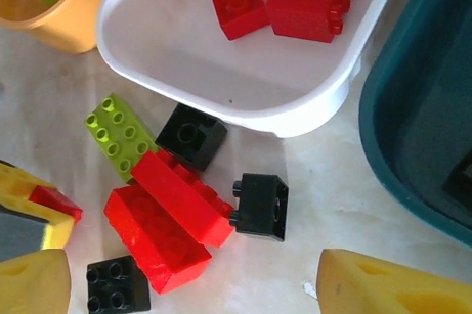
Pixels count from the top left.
Horizontally, the lime green brick is offset from the gripper to the left.
In this image, the teal tray @ 417,103 sits on the gripper's right.
Looking down the gripper's axis, the fingertips are behind the lime green brick by 7 in.
Counting only the direction the gripper points, the white tray @ 202,63 is ahead of the jaw tips by 8 in.
The forward distance from the fingertips along the approach axis to the teal tray @ 417,103 is 5 in.
